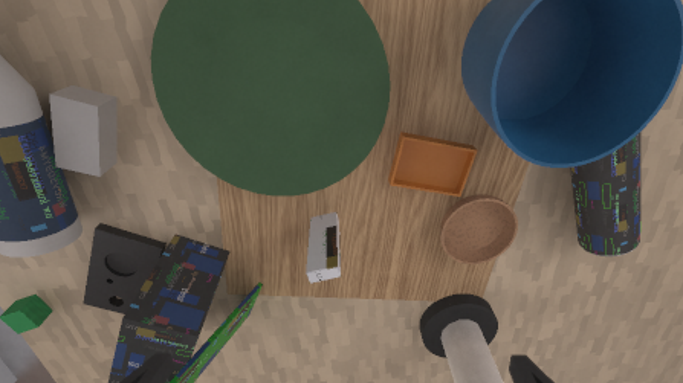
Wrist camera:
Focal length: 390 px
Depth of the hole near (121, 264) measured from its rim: 5 millimetres
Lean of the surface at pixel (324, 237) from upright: 0°
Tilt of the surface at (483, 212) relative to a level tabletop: 0°
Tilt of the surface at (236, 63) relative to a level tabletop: 0°
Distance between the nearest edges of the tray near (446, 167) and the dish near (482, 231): 5 millimetres
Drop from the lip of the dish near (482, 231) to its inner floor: 16 millimetres
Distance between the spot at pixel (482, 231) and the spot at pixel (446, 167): 83 millimetres
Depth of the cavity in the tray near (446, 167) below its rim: 11 millimetres
